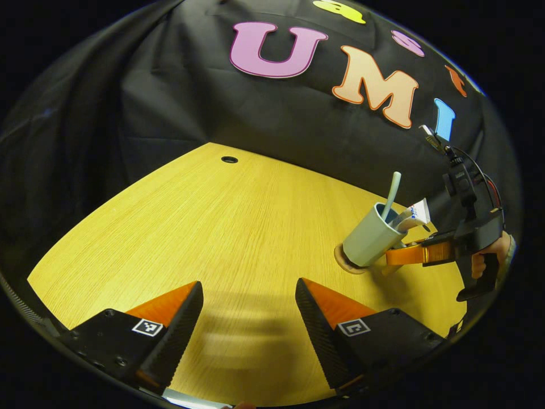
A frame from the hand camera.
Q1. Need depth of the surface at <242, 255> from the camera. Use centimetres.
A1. 27.1 cm

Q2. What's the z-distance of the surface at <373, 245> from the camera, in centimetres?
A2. 25.4 cm

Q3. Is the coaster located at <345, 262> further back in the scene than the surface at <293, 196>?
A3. No

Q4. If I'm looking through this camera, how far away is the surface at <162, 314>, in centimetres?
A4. 7.2 cm

